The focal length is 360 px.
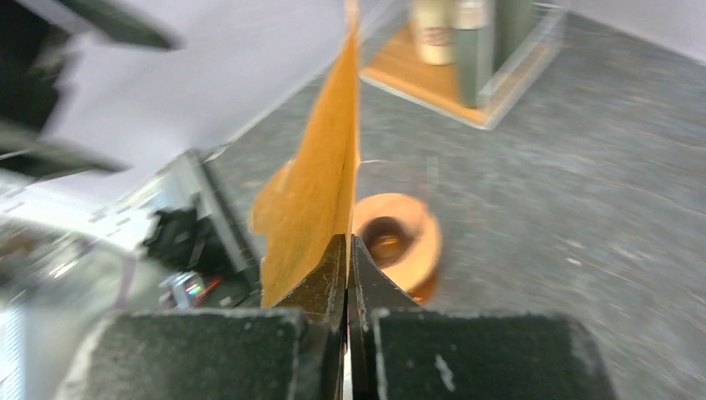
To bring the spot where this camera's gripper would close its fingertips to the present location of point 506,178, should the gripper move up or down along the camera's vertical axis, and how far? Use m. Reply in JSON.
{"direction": "up", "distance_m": 0.050}

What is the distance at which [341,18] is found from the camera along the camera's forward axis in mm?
782

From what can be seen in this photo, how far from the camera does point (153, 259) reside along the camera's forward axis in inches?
19.89

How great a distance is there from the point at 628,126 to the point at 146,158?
0.879 meters

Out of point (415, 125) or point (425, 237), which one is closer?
point (425, 237)

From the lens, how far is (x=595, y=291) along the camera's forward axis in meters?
0.427

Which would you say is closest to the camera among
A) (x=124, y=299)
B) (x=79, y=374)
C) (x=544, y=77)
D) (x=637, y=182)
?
(x=79, y=374)

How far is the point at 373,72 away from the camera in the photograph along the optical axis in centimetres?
72.2

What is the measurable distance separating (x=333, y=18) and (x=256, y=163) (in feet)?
1.170

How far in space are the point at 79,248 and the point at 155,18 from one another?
51.6 cm

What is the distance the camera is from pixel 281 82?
0.816 meters

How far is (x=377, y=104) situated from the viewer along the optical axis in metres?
0.689

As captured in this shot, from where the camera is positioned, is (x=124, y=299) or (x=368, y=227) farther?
(x=124, y=299)

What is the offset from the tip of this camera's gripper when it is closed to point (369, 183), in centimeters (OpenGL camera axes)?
(3.2, 4.6, -46.1)

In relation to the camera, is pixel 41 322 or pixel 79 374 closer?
pixel 79 374

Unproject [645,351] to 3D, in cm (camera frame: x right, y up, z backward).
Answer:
(31.9, -16.3, -38.6)

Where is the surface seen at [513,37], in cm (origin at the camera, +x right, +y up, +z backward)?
(22.9, 23.0, -50.4)

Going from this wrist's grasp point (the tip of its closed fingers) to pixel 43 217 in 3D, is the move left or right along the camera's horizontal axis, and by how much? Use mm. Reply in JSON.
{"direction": "left", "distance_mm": 378}

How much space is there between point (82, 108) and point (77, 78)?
0.191ft

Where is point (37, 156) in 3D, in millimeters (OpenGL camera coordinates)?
(-173, 25, -196)

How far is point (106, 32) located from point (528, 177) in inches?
20.18

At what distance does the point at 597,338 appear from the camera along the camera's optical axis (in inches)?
15.93

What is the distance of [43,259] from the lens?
744 millimetres

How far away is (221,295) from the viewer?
58.6 cm

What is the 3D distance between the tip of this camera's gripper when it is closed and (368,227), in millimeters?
261

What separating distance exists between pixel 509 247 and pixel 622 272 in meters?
0.128

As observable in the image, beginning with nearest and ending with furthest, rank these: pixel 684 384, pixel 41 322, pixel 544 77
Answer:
pixel 684 384
pixel 544 77
pixel 41 322
